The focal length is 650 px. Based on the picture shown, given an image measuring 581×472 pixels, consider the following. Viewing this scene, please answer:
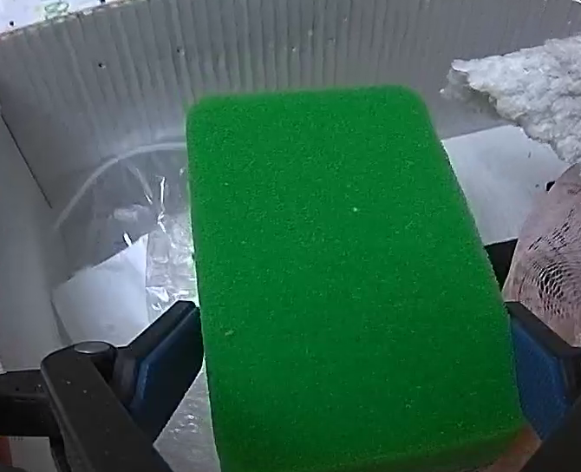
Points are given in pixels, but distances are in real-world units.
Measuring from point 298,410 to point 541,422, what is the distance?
44mm

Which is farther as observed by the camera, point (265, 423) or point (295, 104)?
point (295, 104)

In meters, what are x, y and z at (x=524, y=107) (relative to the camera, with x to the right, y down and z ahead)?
(0.059, -0.032, 0.156)

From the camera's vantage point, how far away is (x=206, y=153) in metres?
0.152

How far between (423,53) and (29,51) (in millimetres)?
133

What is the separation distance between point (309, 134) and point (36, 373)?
0.087m

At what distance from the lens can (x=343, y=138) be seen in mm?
154

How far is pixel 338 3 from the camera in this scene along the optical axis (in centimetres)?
19.3

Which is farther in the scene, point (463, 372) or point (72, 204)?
point (72, 204)

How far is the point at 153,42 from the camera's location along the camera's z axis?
185mm

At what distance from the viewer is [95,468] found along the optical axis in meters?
0.069

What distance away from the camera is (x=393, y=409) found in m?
0.117

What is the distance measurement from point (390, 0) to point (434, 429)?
5.45 inches

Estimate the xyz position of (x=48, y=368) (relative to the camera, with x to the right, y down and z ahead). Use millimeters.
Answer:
(-37, 21, 93)

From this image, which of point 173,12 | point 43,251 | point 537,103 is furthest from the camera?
point 43,251

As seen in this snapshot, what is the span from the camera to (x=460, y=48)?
8.81 inches

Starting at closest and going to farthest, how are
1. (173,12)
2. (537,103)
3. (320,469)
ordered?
(320,469)
(537,103)
(173,12)

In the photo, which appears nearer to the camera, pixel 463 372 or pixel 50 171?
pixel 463 372

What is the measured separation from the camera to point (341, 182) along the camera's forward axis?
0.147 meters

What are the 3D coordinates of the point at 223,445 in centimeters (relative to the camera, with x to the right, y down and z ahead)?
(-1.3, 3.8, 11.4)

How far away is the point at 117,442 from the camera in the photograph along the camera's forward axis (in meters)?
0.075

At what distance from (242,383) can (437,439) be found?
0.037m

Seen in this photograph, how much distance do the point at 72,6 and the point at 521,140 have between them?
0.236 meters
